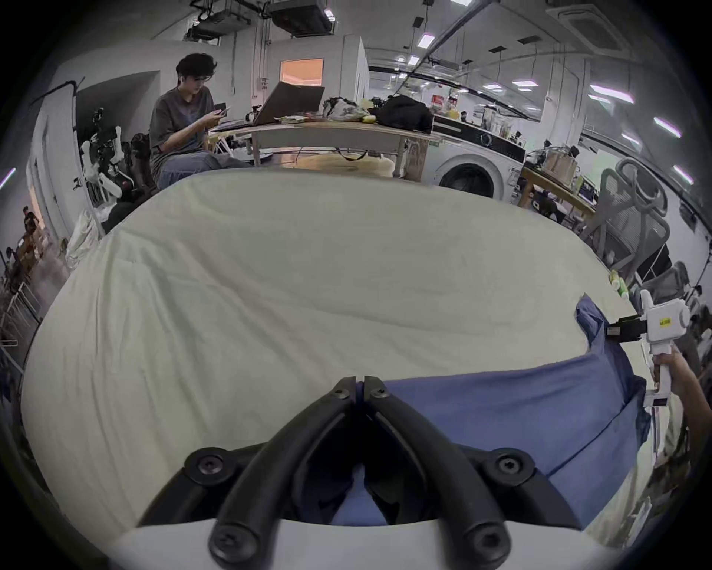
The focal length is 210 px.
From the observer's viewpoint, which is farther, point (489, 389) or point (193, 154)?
point (193, 154)

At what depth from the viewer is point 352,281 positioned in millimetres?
273

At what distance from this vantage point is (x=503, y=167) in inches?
33.38

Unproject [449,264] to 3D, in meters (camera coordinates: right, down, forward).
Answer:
(0.153, -0.035, 0.325)

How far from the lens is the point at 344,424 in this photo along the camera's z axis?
78mm

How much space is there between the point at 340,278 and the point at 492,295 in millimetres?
232

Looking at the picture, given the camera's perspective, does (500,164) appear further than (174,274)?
Yes

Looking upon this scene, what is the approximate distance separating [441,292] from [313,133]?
829mm

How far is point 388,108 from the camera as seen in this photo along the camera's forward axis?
743mm

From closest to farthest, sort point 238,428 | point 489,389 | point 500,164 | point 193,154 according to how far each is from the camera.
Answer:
point 238,428
point 489,389
point 193,154
point 500,164

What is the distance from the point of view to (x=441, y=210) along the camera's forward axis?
500 millimetres

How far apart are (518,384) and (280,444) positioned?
0.747 feet

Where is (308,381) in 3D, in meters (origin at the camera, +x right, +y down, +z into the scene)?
(-0.044, 0.087, 0.177)

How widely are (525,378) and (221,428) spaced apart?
30.2 centimetres

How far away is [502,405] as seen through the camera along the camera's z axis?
0.15m

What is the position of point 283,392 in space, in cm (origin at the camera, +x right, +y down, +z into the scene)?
(-6.5, 9.6, 16.6)

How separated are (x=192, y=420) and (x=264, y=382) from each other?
0.279ft

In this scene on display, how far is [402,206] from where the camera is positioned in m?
0.48

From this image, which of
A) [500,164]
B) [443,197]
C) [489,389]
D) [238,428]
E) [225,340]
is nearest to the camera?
[238,428]

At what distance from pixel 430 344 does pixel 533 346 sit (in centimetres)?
16.5

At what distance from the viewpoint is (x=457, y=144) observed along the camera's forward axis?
32.02 inches

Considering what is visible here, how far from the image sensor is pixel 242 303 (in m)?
0.23

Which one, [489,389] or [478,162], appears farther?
[478,162]
